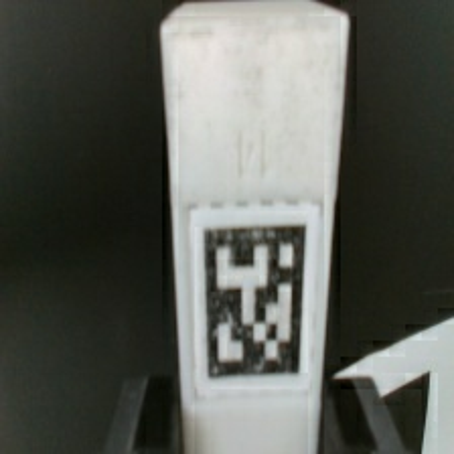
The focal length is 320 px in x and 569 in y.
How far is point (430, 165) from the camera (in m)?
0.100
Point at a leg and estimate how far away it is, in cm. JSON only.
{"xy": [254, 183], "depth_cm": 5.1}
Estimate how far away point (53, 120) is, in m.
0.078
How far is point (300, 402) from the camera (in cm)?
6.1
